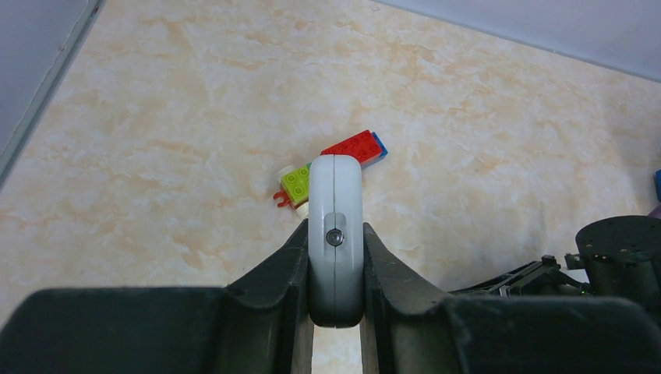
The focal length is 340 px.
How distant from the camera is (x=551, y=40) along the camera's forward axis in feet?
1.941

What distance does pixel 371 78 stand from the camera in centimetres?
49.5

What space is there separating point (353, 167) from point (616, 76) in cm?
72.4

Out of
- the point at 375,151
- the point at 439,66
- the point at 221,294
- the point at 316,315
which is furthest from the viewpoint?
the point at 439,66

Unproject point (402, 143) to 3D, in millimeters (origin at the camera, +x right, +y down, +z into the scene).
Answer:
(92, -60, 467)

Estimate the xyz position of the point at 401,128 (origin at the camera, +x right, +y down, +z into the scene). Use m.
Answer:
(0.092, -0.082, 0.474)

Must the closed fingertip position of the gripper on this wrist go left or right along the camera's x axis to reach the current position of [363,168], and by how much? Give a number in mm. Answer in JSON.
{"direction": "right", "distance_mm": 33}

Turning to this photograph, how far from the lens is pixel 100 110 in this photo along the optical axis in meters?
0.405

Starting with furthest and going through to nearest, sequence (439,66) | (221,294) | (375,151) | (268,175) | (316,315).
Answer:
(439,66), (268,175), (375,151), (316,315), (221,294)

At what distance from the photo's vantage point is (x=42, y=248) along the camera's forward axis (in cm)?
34.5

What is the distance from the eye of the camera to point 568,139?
52.6cm

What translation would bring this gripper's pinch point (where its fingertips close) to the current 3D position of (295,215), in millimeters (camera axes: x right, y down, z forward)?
(-48, 15, 254)

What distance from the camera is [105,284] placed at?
1.130ft

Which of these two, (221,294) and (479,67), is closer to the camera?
(221,294)

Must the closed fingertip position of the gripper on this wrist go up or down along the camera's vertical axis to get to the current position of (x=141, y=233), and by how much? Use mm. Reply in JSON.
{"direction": "down", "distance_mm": 32}

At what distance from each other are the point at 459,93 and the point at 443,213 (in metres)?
0.200

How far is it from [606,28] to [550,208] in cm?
34.2

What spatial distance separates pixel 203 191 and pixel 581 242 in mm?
374

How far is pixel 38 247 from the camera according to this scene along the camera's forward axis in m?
0.345

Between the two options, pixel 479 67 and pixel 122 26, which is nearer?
pixel 122 26

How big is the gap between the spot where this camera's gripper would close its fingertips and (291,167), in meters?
0.256

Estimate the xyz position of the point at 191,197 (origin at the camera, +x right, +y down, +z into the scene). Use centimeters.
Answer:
(-16.8, 1.2, 39.0)

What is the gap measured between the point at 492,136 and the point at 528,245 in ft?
0.535

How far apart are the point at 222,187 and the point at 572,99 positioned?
57.4cm

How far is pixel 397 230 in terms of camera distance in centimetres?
42.3

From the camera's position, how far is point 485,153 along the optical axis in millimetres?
488
